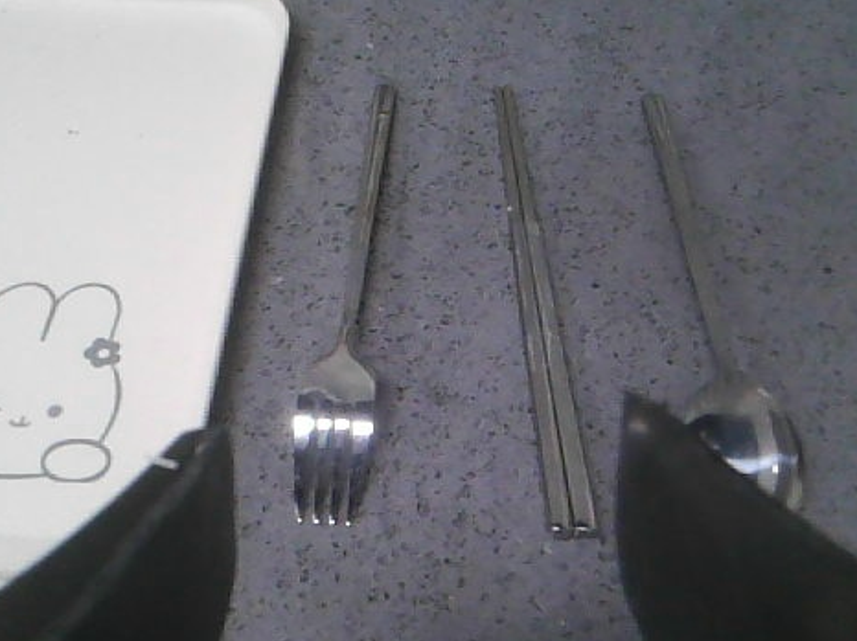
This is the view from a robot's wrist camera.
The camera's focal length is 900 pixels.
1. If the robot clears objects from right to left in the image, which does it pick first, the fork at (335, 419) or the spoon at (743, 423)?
The spoon.
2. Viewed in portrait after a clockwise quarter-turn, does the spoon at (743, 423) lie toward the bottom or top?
Bottom.
